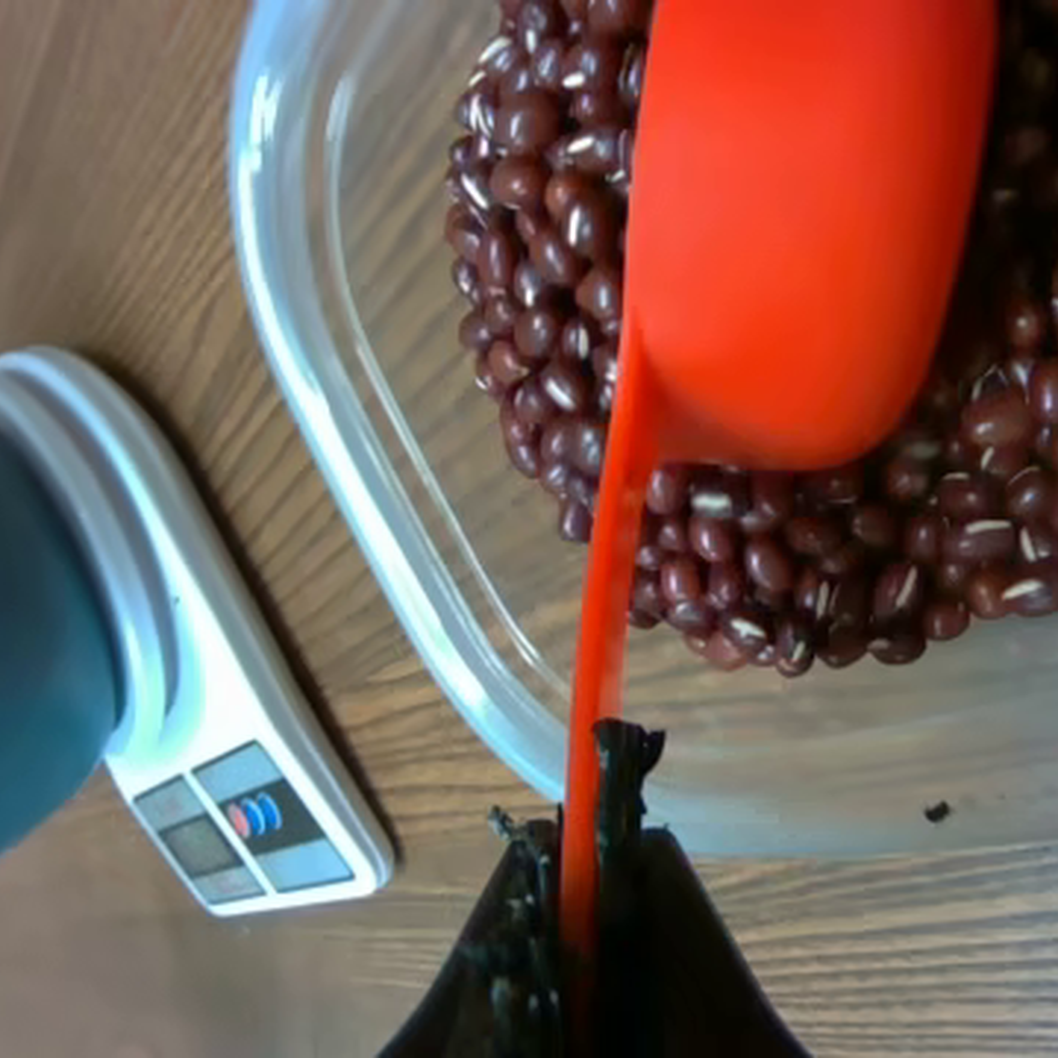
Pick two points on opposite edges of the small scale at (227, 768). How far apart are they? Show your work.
Physical size: about 21.1 cm
Edges: (1, 357), (303, 903)
Apparent size = sqrt((303 - 1)^2 + (903 - 357)^2) = 624 px
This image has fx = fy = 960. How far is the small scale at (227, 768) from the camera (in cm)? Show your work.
Depth = focal length * physical size / apparent size = 960 * 21.1 / 624 = 32.5 cm
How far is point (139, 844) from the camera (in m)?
0.473
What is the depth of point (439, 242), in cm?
21.0
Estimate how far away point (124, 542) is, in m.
0.288
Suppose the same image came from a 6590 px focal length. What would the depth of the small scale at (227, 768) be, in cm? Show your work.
Depth = focal length * physical size / apparent size = 6590 * 21.1 / 624 = 222.8 cm
